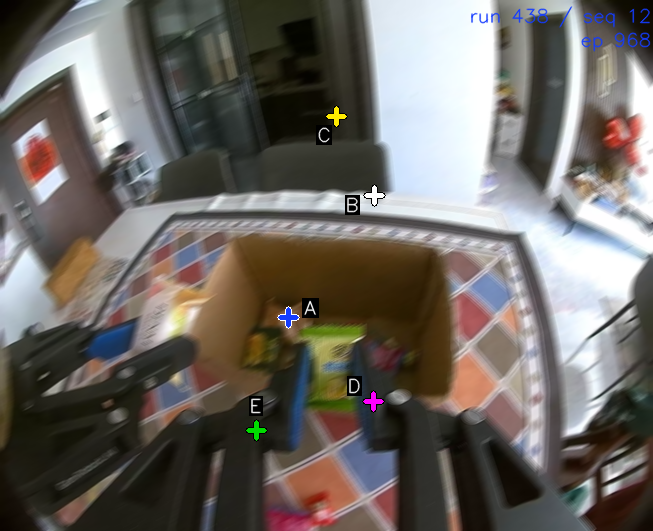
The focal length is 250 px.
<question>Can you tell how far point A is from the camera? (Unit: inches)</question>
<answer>about 12.5 inches</answer>
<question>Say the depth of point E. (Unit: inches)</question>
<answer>about 2.4 inches</answer>
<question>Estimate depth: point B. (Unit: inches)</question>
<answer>about 22.8 inches</answer>
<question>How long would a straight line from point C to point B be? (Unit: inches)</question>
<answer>about 43.0 inches</answer>
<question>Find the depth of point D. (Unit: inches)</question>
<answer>about 3.0 inches</answer>
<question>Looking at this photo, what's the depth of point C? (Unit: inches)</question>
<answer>about 51.6 inches</answer>
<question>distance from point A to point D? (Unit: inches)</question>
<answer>about 9.9 inches</answer>
